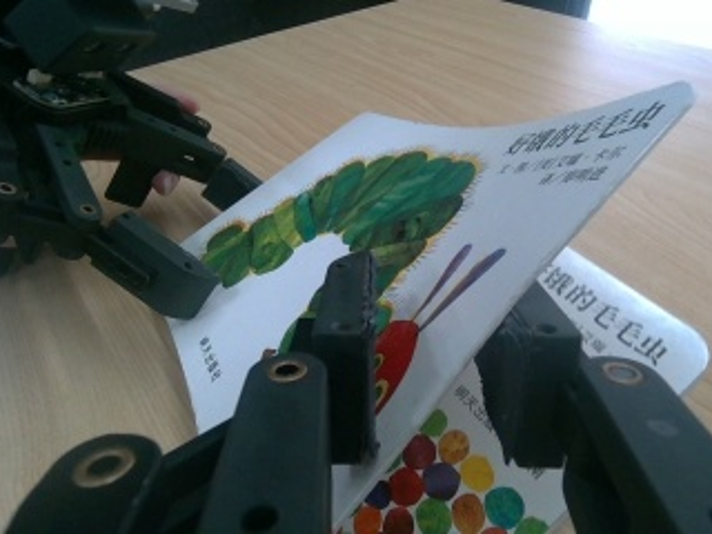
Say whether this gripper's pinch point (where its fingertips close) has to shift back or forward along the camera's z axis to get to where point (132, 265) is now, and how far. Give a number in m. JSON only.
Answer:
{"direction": "forward", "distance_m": 0.062}

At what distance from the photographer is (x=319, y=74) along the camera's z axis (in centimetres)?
42.7

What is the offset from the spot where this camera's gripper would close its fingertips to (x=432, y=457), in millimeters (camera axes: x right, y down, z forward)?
(10, 55, 44)

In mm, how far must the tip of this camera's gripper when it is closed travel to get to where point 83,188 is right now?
134

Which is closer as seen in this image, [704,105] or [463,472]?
[463,472]

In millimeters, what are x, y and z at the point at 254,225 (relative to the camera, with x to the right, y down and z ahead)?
(-44, -18, 216)

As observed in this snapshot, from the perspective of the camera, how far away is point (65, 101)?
193mm

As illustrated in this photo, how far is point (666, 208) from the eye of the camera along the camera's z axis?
250 mm

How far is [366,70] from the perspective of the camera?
0.429 metres

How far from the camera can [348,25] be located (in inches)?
20.97

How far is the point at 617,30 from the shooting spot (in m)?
0.470

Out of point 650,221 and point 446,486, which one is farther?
point 650,221

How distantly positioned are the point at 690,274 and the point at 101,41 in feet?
0.870

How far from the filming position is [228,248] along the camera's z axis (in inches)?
8.50

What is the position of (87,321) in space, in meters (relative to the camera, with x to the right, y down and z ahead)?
(-0.119, 0.024, 0.223)

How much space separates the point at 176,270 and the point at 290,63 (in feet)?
1.116

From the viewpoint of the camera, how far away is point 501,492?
0.486ft

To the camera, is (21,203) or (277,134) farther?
(277,134)

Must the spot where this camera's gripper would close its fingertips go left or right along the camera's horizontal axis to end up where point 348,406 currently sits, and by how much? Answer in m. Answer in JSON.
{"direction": "left", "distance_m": 0.017}

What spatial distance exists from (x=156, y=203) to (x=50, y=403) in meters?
0.135

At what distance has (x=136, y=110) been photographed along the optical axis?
22.6 cm

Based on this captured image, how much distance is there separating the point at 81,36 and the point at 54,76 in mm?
28

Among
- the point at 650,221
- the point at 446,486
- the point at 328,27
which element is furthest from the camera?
the point at 328,27

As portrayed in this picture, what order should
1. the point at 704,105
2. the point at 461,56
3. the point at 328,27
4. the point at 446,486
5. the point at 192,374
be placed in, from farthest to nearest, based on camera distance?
the point at 328,27 → the point at 461,56 → the point at 704,105 → the point at 192,374 → the point at 446,486

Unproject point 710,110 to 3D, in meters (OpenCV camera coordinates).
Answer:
(0.255, -0.113, 0.330)

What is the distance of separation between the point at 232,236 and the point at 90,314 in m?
0.075

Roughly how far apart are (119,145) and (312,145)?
134 millimetres
